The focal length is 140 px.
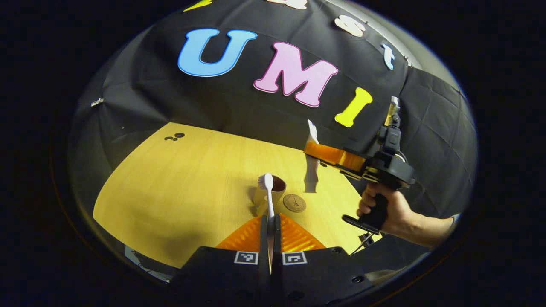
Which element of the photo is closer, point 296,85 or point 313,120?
point 296,85

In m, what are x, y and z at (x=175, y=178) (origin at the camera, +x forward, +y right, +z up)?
(0.357, -0.312, -0.079)

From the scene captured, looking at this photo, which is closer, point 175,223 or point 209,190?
point 175,223

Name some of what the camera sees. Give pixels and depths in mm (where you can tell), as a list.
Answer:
- round brown coaster (294,203): 455 mm
- white toothbrush (268,192)
- bench (179,187): 334 mm

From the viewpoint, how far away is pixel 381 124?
28.59 inches

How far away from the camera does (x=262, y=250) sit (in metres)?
0.071

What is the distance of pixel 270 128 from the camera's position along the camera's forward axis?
702 millimetres

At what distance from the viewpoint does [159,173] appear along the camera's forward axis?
0.335m

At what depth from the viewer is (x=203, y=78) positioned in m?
0.455

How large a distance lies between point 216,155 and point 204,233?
36.9 centimetres

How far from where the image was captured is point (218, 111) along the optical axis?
0.601 m

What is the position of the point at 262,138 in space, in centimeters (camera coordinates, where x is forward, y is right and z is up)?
(74.5, -5.5, 11.1)

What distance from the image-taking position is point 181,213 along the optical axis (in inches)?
10.51

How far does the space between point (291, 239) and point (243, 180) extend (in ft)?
1.338

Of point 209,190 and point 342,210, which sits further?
point 342,210

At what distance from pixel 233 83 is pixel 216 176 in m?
0.451

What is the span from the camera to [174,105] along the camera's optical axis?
520 millimetres

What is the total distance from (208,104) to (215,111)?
0.054m
